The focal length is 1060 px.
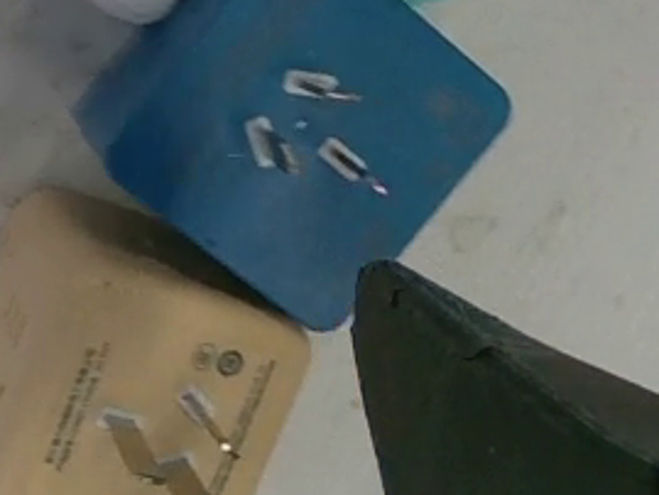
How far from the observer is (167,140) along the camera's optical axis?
0.196 meters

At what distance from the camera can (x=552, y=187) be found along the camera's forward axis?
299mm

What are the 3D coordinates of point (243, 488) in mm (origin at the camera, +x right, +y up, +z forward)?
(-19, -49, 224)

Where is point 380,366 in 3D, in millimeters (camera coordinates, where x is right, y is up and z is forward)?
(6, -15, 141)

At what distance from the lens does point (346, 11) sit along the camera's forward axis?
200mm

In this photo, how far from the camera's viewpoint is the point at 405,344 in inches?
5.20

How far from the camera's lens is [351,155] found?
0.207 metres

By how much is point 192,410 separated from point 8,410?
3.6 cm

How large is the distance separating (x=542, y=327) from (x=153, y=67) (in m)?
0.151

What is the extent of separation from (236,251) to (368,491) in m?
0.126

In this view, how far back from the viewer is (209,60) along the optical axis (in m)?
0.195

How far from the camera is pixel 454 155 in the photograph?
0.215m

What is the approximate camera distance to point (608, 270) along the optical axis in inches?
12.36

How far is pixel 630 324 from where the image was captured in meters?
0.322

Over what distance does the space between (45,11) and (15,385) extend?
0.088 meters

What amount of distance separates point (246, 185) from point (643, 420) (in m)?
0.114

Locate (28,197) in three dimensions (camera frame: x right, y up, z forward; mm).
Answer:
(-70, 11, 239)

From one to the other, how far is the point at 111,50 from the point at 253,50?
0.198ft
